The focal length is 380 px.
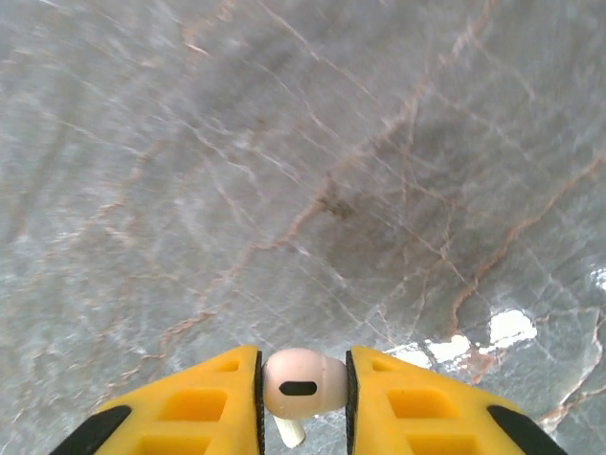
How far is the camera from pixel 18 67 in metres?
0.14

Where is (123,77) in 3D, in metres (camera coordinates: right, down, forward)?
(-0.064, -0.054, 0.132)

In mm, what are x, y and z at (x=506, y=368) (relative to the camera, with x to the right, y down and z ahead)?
(62, 43, 113)

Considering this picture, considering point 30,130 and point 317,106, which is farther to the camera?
point 30,130

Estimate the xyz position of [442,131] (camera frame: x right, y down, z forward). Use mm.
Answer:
(40, -28, 106)

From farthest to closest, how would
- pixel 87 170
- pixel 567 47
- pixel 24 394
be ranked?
pixel 24 394
pixel 87 170
pixel 567 47

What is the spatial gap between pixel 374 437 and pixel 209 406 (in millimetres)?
32

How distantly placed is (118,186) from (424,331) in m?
0.12

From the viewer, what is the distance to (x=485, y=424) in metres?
0.06

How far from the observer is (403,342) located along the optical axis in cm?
12.1

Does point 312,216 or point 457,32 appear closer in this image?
point 457,32

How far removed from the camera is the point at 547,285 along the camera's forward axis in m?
0.11

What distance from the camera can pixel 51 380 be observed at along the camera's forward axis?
171mm

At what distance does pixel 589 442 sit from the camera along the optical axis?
4.33 inches

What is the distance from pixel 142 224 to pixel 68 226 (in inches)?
1.42

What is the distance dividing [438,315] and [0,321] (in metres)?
0.19

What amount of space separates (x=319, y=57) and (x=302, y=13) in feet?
0.05

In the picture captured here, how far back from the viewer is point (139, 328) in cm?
15.1

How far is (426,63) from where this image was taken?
104 millimetres

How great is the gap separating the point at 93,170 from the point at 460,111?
5.16 inches

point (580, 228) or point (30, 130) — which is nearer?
point (580, 228)

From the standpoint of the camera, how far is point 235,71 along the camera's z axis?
12.1cm

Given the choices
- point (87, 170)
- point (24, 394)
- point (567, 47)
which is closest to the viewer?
point (567, 47)
